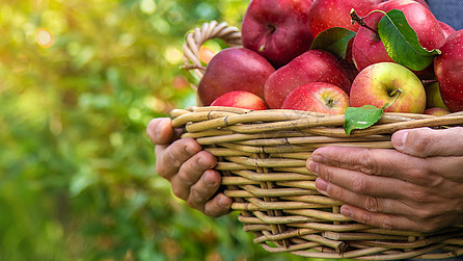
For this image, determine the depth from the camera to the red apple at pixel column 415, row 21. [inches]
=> 28.0 inches
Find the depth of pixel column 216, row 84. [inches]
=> 33.0 inches
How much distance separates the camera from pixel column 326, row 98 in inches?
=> 28.0 inches
